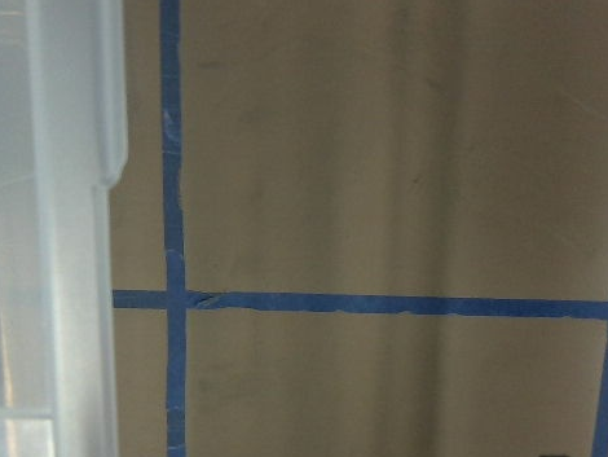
Guess how far pixel (137, 346) is from the lens. I need it in centimetres.
Approximately 31.8 centimeters

What is the distance between the camera and pixel (133, 13) in centimetres?
Approximately 29.6 centimeters

How far apart, point to point, are pixel (141, 40) and pixel (133, 13) in centimetres?
Approximately 1.3 centimeters

How far does pixel (141, 40) lie from the point of view of this shot in centimetres?
Approximately 29.8 centimeters

Would pixel (553, 269) be more than 60 centimeters from the camera in this shot? Reply YES or NO.
NO

Please report the distance between the lens and pixel (568, 137). I need it in centimetres.
Approximately 30.7 centimeters

